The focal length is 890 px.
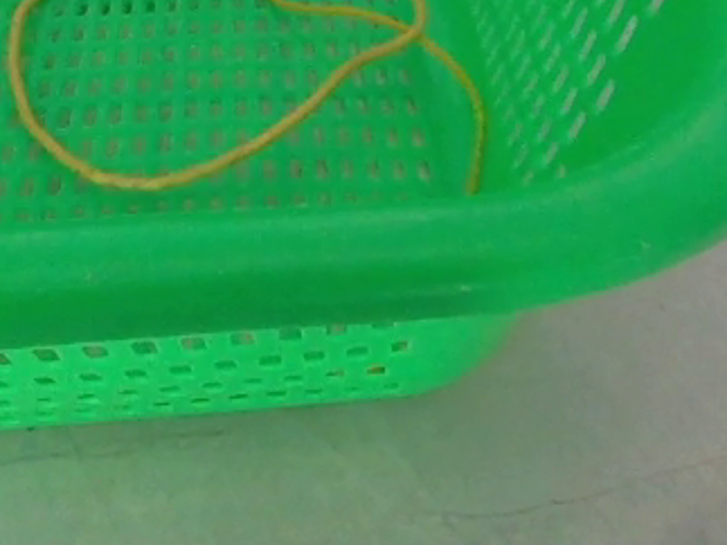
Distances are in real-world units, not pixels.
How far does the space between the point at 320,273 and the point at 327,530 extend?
96 mm

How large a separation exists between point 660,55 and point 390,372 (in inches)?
2.88

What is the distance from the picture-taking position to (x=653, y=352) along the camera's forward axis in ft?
0.665

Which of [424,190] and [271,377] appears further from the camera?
[424,190]

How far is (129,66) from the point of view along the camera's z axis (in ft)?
0.811

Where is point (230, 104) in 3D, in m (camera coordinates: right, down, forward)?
(-0.036, -0.046, 0.239)

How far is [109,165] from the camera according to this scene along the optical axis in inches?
8.88

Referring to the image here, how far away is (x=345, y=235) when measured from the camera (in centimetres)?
9.7

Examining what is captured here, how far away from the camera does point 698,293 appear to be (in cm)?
21.2

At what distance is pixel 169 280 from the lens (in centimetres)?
9.5

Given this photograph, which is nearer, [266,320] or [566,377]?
[266,320]

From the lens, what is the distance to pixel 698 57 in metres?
0.128

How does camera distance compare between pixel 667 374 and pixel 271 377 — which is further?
pixel 667 374

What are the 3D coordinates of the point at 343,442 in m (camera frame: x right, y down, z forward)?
(-0.004, 0.035, 0.189)

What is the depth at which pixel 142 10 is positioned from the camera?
0.262 m

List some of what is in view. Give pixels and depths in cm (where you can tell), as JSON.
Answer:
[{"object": "yellow cables", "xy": [131, 183]}, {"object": "green basket", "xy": [345, 264], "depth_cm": 9.6}]

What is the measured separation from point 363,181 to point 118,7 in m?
0.100

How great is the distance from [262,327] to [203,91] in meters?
0.155
